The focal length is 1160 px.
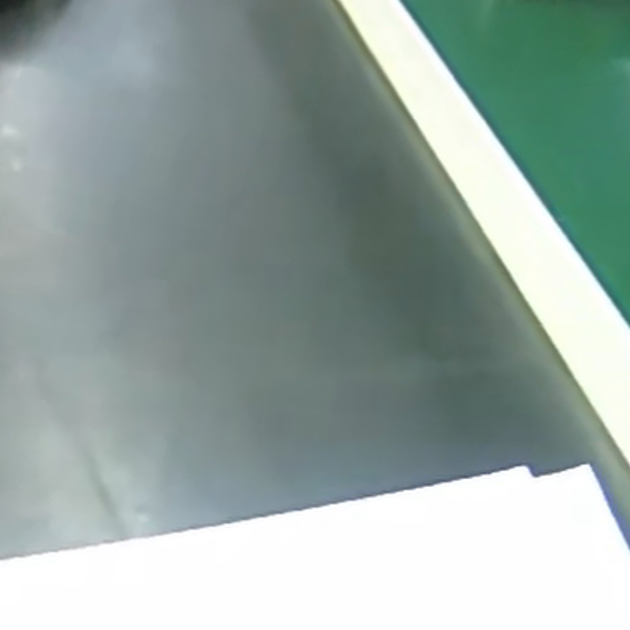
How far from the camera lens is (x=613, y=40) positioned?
679 mm

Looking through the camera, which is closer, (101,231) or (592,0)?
(101,231)

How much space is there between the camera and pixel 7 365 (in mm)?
437

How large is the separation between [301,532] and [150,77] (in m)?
0.27

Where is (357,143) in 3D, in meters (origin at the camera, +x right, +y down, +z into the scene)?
(0.020, -0.079, 0.534)

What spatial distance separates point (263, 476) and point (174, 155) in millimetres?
184

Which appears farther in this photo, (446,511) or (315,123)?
(315,123)

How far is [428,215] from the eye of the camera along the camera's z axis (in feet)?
1.66

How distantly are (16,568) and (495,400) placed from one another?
17.9 cm

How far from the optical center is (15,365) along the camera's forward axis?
0.44 m

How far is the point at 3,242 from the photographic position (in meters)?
0.48

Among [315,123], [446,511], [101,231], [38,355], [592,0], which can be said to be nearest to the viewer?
[446,511]

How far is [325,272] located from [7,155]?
0.531 ft

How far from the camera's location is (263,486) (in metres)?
0.40

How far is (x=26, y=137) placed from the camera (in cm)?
53.0

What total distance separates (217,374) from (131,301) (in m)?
0.05

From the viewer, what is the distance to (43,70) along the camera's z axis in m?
0.57

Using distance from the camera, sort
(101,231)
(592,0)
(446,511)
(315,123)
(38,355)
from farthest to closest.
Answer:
(592,0) → (315,123) → (101,231) → (38,355) → (446,511)

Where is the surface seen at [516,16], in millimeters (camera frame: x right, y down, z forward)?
(120, -177, 682)

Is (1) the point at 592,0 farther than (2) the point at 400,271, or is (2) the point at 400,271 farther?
(1) the point at 592,0

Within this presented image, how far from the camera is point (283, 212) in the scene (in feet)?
1.64

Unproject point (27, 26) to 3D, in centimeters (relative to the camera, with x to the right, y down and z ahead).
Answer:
(-15.2, -15.3, 59.7)

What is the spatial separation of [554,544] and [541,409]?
0.05 m
